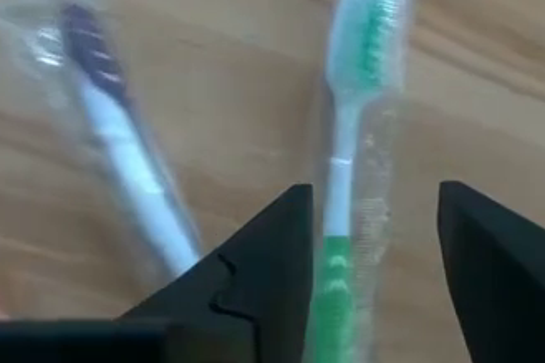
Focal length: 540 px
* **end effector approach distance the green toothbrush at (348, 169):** 0.026 m.
